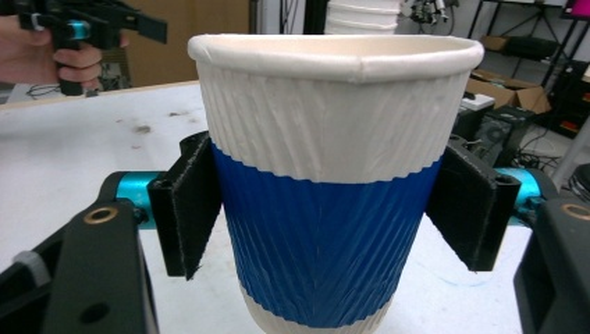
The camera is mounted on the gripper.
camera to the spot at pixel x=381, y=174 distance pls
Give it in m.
About 0.06 meters.
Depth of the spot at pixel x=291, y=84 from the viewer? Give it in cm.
About 5 centimeters.
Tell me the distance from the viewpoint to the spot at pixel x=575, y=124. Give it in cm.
About 215 centimeters.
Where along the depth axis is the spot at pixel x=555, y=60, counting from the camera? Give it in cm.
About 223 centimeters.
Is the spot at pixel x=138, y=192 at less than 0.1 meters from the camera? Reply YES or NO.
YES.
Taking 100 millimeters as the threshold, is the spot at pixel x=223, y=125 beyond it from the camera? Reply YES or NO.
NO.
